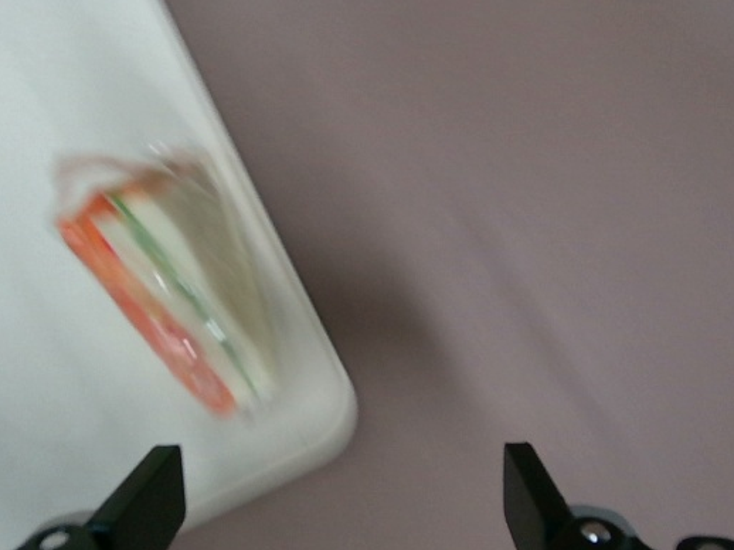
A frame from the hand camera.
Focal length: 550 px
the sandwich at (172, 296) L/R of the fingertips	left
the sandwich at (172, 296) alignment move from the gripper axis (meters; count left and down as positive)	[+0.08, -0.03]
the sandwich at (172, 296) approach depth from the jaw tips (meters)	0.09
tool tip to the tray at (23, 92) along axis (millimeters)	184
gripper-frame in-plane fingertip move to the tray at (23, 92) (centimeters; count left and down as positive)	[+21, -13]
